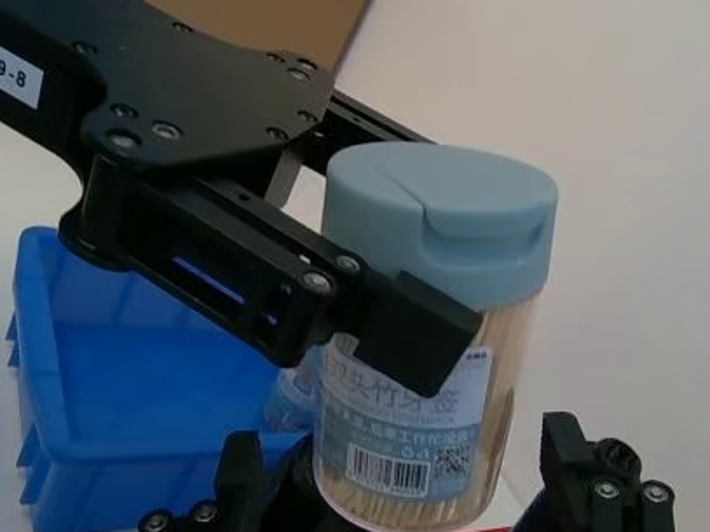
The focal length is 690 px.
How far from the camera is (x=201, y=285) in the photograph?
128 mm

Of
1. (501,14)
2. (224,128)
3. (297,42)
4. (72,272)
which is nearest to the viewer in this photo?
(224,128)

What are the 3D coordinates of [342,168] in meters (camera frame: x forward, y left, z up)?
(0.143, 0.002, 0.020)

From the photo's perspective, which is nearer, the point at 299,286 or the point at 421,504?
the point at 299,286

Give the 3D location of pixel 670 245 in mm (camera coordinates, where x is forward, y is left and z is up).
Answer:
(456, -215, 14)

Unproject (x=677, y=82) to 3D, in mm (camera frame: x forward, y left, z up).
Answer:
(463, -226, 128)

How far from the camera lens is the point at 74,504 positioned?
0.34 metres

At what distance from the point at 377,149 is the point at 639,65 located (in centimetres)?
41.1

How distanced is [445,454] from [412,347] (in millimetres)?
35

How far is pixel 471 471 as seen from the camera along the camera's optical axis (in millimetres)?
158

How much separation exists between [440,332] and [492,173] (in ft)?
0.13

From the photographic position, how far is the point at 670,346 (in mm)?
449

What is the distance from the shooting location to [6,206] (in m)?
0.54

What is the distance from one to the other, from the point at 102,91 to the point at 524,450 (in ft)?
1.55

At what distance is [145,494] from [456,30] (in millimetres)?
507

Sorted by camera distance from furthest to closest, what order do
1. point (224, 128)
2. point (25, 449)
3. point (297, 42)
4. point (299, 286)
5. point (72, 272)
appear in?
point (297, 42)
point (72, 272)
point (25, 449)
point (224, 128)
point (299, 286)

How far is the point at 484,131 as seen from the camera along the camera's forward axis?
2.019ft

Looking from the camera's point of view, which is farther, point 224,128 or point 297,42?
point 297,42

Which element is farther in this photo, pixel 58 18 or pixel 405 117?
pixel 405 117

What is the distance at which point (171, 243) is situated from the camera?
127 millimetres

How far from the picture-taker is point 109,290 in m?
0.46

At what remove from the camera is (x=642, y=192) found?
0.48 meters

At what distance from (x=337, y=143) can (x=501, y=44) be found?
1.579 ft
